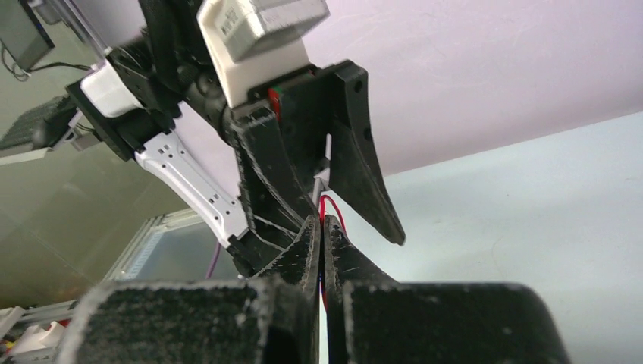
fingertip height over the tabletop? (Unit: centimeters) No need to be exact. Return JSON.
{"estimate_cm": 34}
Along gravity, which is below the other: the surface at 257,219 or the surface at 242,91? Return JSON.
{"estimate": "surface at 257,219"}
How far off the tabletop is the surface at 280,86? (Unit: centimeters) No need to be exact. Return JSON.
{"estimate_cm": 39}
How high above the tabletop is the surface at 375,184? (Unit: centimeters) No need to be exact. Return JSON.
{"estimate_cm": 31}
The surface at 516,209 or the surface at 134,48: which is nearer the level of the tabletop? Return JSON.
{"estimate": "surface at 516,209"}
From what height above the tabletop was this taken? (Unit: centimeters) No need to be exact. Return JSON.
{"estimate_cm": 44}
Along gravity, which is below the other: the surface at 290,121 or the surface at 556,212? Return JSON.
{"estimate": "surface at 556,212"}
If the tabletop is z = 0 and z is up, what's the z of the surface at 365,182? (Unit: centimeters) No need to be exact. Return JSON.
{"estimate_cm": 31}
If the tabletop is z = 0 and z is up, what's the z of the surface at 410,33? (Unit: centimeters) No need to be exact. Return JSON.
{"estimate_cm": 26}
